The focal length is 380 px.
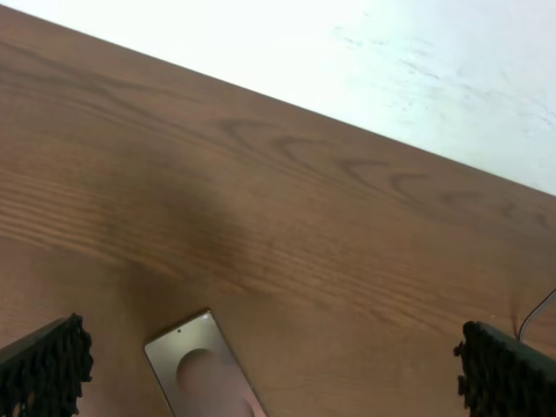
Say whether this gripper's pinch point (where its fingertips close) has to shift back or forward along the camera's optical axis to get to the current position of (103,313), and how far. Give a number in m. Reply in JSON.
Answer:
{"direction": "forward", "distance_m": 0.286}

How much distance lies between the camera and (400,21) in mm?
523

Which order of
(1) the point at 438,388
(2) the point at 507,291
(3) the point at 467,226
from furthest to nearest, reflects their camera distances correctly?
1. (3) the point at 467,226
2. (2) the point at 507,291
3. (1) the point at 438,388

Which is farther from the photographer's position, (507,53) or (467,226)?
(467,226)

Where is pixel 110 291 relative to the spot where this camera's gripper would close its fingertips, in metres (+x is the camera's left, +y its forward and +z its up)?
(0.175, 0.300, -0.053)

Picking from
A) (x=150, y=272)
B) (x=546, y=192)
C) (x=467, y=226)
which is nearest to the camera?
(x=150, y=272)

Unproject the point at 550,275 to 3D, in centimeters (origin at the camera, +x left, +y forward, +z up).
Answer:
(-47.5, 64.4, -11.6)

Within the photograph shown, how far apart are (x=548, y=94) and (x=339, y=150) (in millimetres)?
343

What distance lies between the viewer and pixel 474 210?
66.6cm

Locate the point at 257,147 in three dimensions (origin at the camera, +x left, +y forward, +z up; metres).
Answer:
(0.030, 0.571, 0.092)

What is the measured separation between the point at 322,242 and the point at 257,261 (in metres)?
0.100

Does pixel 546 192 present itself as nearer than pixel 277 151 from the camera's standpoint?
No

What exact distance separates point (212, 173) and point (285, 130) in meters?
0.159

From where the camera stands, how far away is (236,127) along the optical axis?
0.579 metres

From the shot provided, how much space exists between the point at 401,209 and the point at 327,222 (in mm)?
145

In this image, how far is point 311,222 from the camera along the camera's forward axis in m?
0.529

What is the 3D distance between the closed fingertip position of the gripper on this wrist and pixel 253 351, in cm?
33.9

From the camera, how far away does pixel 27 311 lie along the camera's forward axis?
1.184 ft

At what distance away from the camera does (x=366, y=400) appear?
0.422m

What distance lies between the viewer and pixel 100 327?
37.4 centimetres

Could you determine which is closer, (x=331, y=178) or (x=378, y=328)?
(x=378, y=328)

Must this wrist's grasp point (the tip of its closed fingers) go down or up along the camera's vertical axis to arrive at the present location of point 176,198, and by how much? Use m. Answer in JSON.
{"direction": "up", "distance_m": 0.046}

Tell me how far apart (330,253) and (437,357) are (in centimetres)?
19.0

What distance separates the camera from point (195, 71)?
2.015ft

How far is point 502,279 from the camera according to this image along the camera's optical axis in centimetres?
59.6

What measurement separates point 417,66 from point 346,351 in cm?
43.1

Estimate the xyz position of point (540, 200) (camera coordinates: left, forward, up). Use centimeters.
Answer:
(-53.5, 75.4, 1.5)
